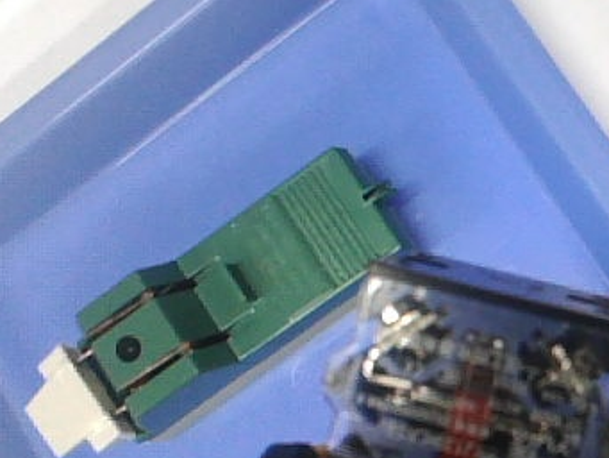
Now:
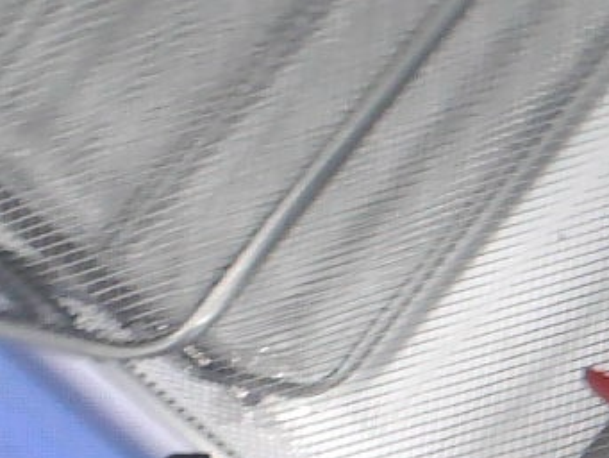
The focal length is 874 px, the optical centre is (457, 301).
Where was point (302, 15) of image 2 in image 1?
out of view
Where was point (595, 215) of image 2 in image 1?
out of view
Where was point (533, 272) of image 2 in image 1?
out of view
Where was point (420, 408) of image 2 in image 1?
out of view
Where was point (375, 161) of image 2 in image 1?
out of view
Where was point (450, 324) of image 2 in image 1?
out of view
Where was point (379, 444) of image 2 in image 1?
out of view
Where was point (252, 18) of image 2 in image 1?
out of view
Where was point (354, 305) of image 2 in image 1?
out of view
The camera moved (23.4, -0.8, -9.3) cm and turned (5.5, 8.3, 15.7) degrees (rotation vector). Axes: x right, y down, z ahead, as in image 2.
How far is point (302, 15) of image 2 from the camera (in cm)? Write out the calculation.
Match in image 1: out of view, so can't triangulate
Depth by eye: about 38.5 cm
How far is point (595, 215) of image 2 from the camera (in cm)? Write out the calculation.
Match in image 1: out of view, so can't triangulate
Depth by eye: about 37.8 cm
